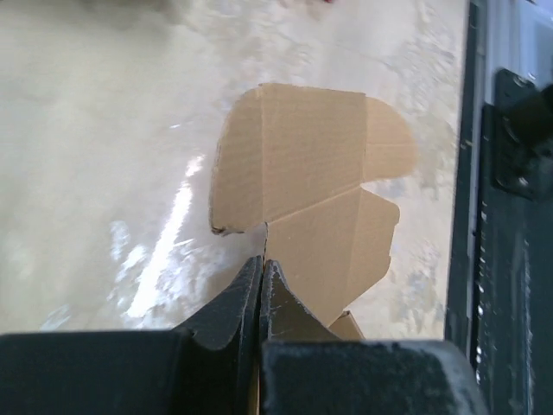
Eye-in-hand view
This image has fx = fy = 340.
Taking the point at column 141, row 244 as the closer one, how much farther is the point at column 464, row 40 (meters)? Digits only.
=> 0.223
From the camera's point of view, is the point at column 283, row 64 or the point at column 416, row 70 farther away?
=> point at column 416, row 70
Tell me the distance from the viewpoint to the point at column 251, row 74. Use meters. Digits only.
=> 0.367
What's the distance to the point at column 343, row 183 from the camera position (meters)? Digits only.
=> 0.200
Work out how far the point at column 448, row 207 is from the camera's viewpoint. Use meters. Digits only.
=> 0.398
